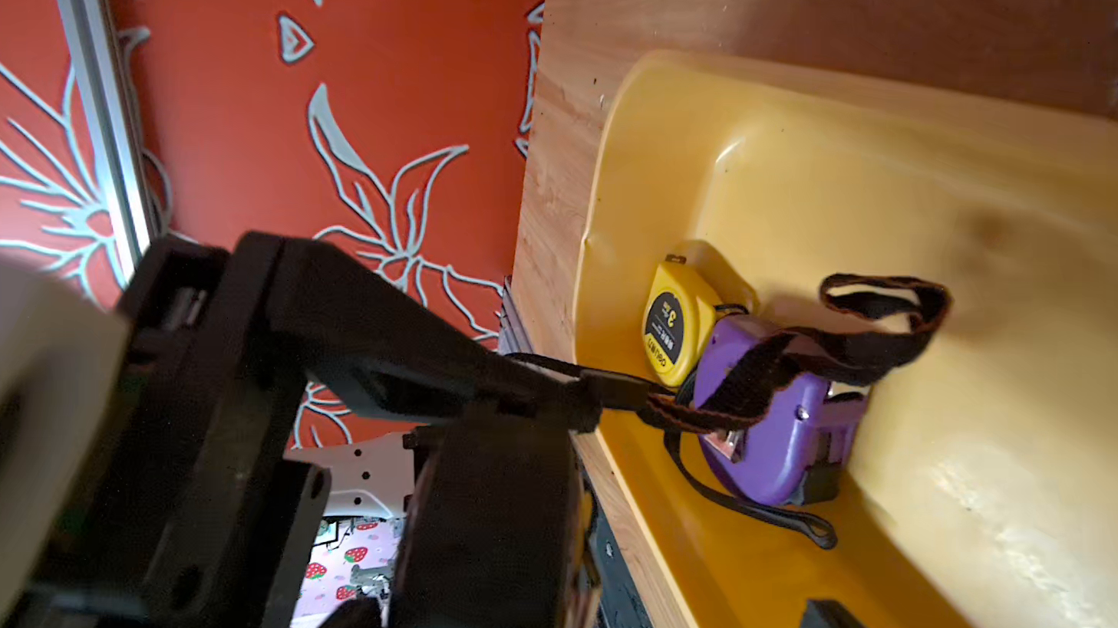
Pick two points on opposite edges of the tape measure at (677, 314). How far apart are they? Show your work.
True size ≈ 5.1 cm
Edge pixels: (646, 354), (705, 280)
Size in pixels = sqrt((705 - 646)^2 + (354 - 280)^2) = 95 px
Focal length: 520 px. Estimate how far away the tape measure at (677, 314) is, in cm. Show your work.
Distance from the camera = focal length * true size / size in pixels = 520 * 5.1 / 95 = 27.9 cm
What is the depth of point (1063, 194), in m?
0.136
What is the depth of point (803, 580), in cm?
19.9
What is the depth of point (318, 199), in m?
0.626
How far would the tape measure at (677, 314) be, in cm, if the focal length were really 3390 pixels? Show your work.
Distance from the camera = focal length * true size / size in pixels = 3390 * 5.1 / 95 = 182.0 cm
